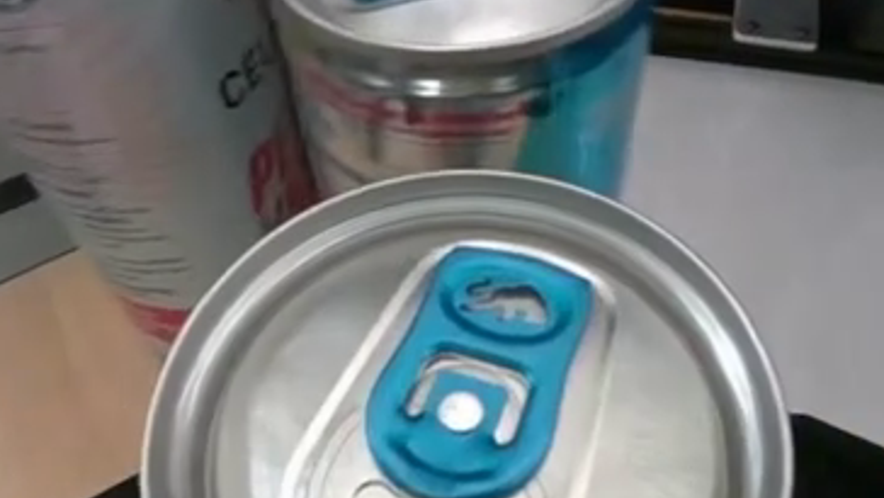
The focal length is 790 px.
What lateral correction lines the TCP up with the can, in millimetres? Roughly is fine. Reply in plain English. 8 millimetres left, roughly.
